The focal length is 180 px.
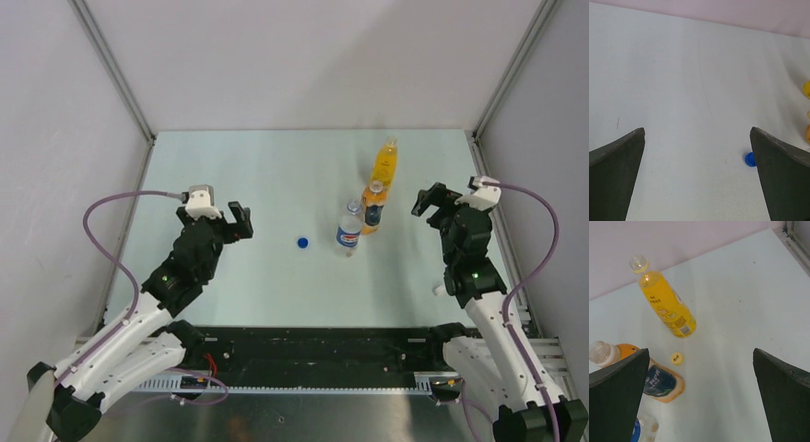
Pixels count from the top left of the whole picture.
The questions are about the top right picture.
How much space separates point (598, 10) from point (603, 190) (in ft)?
1.969

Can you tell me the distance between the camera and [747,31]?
62.2 centimetres

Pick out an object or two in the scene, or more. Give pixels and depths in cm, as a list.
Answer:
- blue cap [749, 159]: 38.6 cm

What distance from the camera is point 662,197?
32.2cm

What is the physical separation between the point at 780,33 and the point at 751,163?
1.704 feet

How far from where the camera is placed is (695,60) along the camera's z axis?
50.5cm

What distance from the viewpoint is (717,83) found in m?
0.479

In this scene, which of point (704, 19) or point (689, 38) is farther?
point (704, 19)

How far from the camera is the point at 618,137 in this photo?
358mm

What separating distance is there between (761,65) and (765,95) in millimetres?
112

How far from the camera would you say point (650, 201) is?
1.034ft

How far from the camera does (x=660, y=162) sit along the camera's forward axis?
351 millimetres

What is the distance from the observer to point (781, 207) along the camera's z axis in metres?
0.094

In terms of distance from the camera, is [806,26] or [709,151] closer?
[709,151]

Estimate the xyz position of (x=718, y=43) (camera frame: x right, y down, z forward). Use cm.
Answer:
(5.8, -20.6, 55.8)

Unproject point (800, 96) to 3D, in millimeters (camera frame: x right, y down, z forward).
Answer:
(297, -41, 522)

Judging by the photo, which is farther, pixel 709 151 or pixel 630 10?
pixel 630 10

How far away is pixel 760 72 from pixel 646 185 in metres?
0.431
